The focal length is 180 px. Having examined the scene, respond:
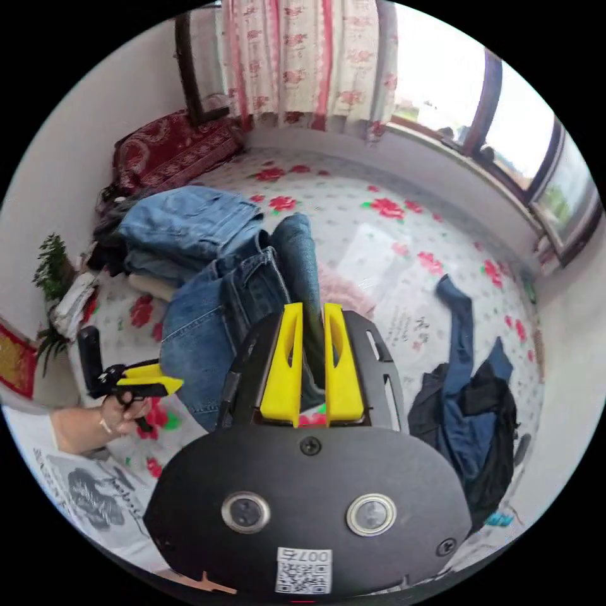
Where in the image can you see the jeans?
[214,315]

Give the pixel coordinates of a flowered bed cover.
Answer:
(391,240)

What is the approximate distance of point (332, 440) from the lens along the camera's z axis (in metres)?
0.045

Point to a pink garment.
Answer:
(344, 284)
